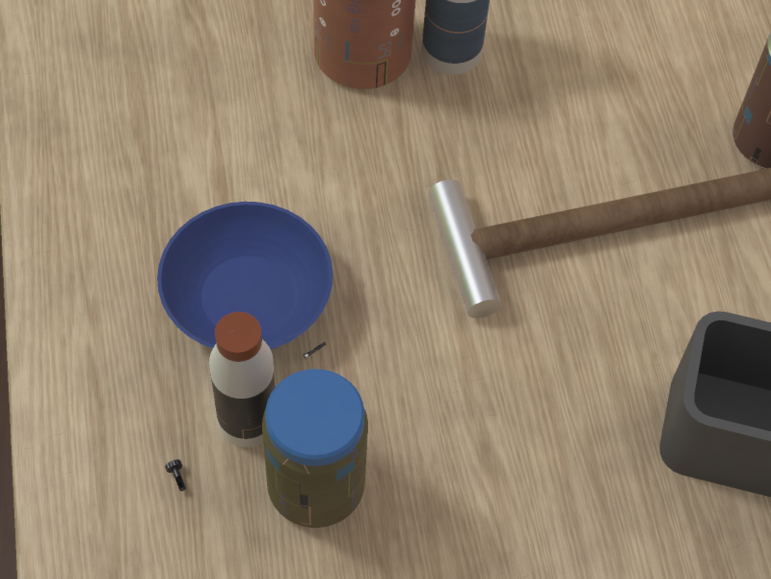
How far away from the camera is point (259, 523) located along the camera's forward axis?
106.2 cm

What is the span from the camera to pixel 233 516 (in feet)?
3.490

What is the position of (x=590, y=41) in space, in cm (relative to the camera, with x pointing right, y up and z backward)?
(17.4, 21.0, -128.5)

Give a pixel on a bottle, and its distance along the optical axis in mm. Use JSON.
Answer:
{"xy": [241, 378], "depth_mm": 1001}

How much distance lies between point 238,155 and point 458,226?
192mm

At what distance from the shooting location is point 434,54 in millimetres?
1249

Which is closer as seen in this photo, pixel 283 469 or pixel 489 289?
pixel 283 469

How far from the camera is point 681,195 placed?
46.47 inches

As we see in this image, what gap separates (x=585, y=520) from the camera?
1.071 meters

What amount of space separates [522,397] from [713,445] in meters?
0.149

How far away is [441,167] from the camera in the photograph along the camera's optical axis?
1.216 m

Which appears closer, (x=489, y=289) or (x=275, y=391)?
(x=275, y=391)

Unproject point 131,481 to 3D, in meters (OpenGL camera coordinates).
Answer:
(-0.180, -0.136, -1.074)

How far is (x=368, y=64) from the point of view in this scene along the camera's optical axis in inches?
47.91

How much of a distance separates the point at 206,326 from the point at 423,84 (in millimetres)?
288

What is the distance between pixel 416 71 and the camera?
4.144 ft

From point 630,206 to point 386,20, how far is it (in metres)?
0.237

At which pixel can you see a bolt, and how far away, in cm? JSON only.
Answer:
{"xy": [174, 470], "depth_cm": 107.0}

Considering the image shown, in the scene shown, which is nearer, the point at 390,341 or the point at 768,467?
the point at 768,467
